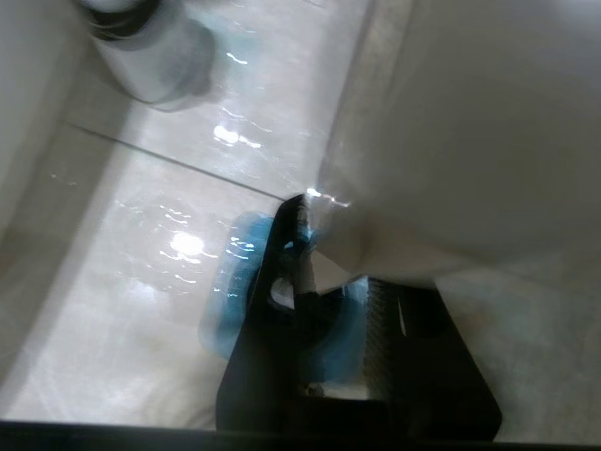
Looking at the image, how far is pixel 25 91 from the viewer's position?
14.96 inches

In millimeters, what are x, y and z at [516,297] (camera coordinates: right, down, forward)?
(256, 85, 474)

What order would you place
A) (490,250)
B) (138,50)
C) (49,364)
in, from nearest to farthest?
(138,50), (49,364), (490,250)

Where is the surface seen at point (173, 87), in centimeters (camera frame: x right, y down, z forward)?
(-12.8, -13.9, 40.1)

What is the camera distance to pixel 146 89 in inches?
15.48

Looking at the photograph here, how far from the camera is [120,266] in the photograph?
0.429m

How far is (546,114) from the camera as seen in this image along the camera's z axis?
485mm

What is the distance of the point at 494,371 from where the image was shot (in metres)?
0.464

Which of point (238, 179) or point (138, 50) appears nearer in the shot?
point (138, 50)

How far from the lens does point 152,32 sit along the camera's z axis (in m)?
0.301

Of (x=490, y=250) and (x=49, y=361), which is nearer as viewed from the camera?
(x=49, y=361)

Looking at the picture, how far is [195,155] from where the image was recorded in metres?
0.448

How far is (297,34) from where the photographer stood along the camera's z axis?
0.471 metres

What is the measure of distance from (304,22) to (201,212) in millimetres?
254

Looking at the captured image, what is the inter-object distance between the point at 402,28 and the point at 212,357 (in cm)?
43.8

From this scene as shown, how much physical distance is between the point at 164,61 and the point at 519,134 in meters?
0.398

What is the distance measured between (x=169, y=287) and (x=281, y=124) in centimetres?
22.1

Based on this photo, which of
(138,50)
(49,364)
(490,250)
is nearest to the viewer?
(138,50)

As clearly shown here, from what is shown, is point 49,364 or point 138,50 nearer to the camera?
point 138,50

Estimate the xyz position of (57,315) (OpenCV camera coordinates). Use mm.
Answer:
(-255, 94, 416)

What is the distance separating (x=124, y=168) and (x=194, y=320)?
0.598ft

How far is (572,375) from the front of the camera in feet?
1.577

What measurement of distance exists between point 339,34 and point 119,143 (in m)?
0.283
